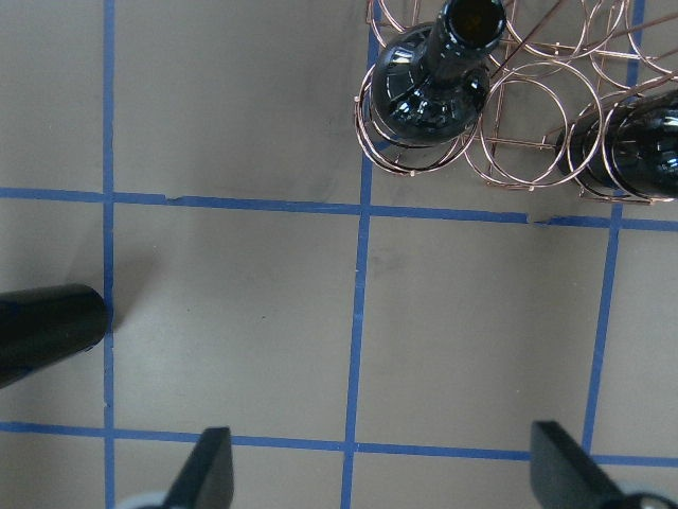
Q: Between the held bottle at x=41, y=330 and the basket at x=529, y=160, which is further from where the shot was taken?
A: The more distant is the basket.
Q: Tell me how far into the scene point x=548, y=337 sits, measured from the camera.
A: Depth: 48.1 cm.
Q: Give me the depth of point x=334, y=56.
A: It's roughly 45.0 cm from the lens.
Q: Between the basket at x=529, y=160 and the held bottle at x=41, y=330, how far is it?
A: 43.9 cm or so.
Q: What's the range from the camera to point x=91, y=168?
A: The depth is 46.6 cm.
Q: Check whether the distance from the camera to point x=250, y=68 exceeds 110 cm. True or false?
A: false
